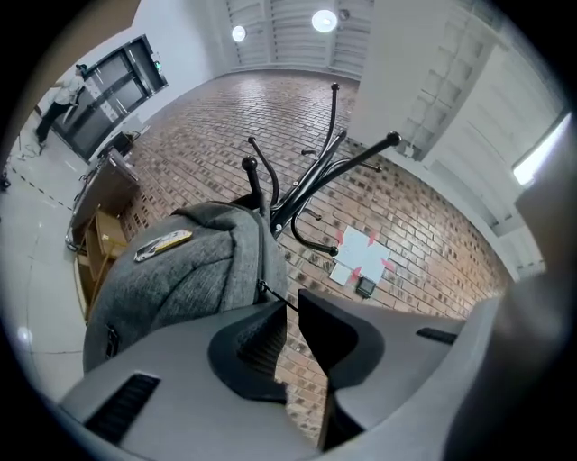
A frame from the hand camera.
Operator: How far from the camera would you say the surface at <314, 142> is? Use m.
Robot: 1.028
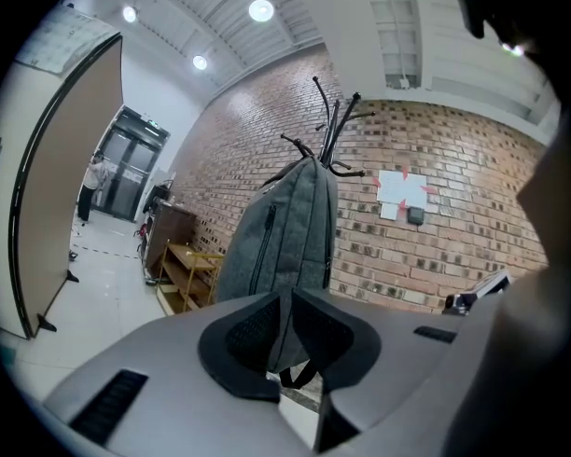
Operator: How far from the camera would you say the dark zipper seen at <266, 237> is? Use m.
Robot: 0.248
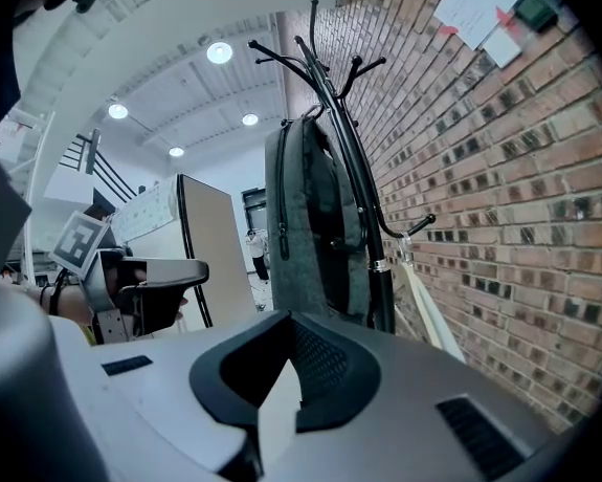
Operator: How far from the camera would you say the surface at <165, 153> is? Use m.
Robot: 4.210
